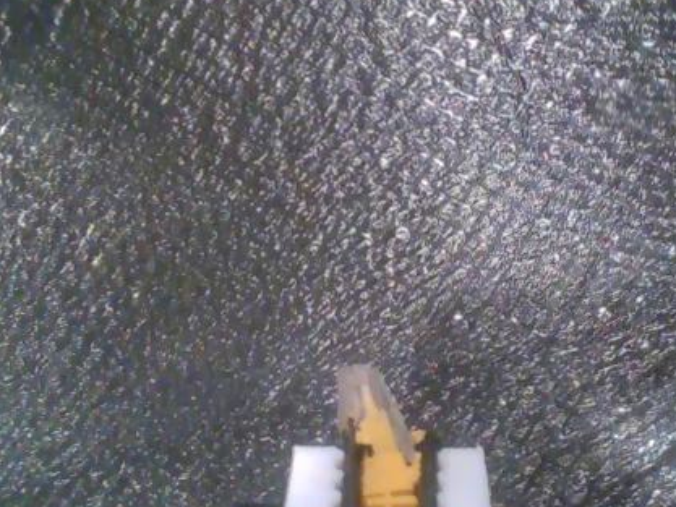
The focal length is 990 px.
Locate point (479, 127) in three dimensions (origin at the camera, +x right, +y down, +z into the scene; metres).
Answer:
(0.051, -0.046, 0.356)

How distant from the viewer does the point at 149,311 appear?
37.0 centimetres

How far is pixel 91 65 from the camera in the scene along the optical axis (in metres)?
0.392

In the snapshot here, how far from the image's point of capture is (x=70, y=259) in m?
0.382

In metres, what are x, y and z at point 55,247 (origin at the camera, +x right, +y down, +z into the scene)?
(-0.107, -0.002, 0.384)

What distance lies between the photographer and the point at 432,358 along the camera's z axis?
34.4 centimetres

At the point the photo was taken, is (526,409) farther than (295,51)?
No

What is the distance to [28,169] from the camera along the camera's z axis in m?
0.392

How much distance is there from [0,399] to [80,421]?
0.034 meters

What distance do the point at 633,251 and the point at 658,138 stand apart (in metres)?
0.042

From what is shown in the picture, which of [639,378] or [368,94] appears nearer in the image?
[639,378]

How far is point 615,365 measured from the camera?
331mm

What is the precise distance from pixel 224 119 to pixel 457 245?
10.2 cm

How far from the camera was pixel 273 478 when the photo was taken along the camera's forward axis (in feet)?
1.145

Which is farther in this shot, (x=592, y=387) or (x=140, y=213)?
(x=140, y=213)

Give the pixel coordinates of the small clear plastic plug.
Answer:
(367, 397)

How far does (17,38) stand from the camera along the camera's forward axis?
1.316 ft

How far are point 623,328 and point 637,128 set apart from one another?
0.071 meters
